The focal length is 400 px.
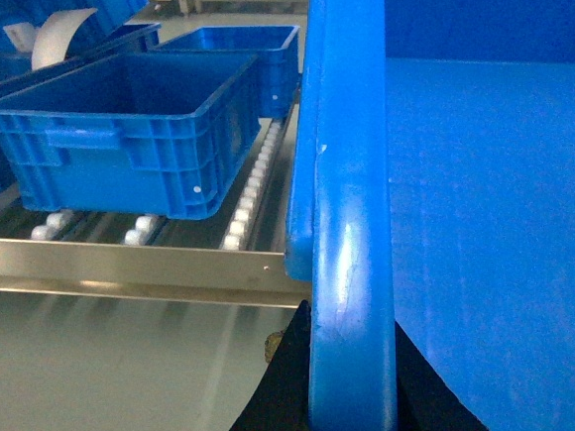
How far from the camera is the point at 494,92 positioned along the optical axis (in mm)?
277

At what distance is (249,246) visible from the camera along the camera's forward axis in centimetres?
61.3

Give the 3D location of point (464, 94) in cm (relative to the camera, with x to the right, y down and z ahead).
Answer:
(12.7, -8.7, 28.3)

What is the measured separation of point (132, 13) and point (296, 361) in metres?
1.204

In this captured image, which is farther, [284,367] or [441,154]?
[441,154]

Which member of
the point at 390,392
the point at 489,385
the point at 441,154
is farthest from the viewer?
the point at 441,154

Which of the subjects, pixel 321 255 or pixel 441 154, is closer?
pixel 321 255

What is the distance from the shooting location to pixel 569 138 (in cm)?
26.3

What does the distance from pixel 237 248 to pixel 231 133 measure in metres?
0.226

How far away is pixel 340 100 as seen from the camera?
0.087 meters

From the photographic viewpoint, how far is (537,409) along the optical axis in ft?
0.647

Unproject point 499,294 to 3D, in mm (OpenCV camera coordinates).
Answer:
(122, 46, 224)

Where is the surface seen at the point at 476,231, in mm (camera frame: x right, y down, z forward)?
(116, 10, 242)

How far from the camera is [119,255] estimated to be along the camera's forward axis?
56.0cm

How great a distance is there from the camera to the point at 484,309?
0.220m

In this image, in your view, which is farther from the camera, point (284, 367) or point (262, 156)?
point (262, 156)

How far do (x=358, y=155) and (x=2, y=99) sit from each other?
695mm

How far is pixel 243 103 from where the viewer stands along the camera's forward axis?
783mm

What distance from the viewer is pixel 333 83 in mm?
90

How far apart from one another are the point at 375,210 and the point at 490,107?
9.67 inches

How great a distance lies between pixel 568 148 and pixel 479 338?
0.487 feet

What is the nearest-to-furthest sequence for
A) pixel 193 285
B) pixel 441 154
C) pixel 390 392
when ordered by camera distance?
pixel 390 392 < pixel 441 154 < pixel 193 285

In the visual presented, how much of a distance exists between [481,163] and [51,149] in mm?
573
